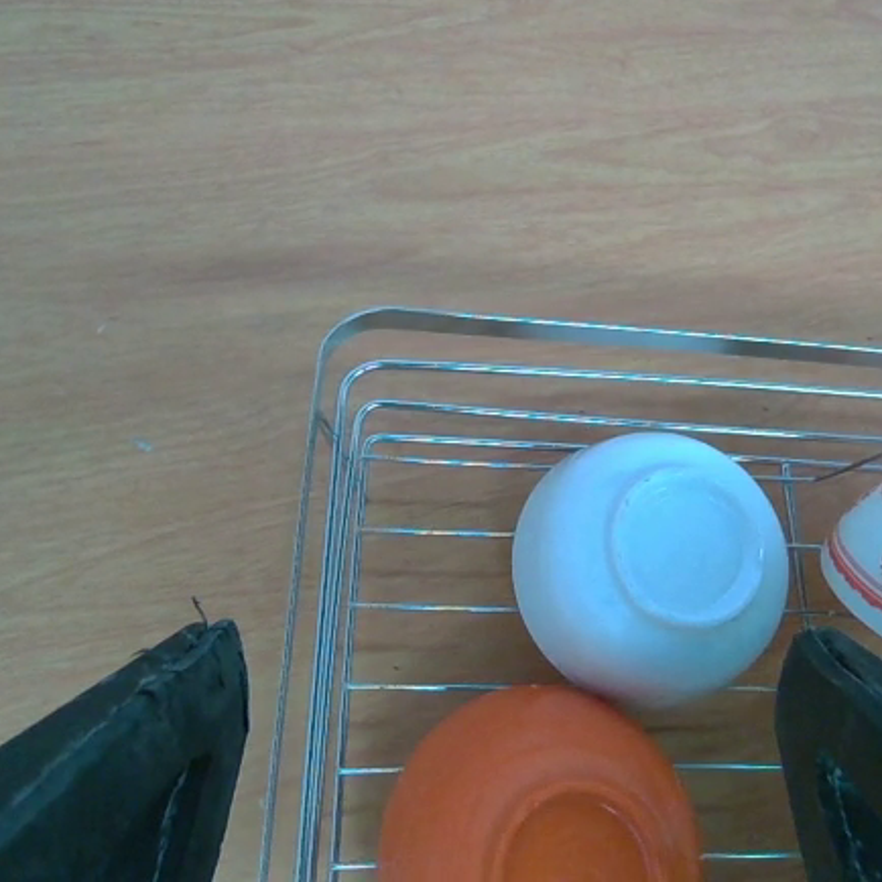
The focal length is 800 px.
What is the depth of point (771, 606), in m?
0.29
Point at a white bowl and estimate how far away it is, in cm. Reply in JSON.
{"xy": [649, 551], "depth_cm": 28.4}
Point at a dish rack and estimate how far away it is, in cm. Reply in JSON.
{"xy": [437, 425], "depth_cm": 37.3}
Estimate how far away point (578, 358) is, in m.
0.40
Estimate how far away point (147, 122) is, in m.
0.41
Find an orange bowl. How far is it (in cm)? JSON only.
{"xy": [537, 785], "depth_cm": 25.2}
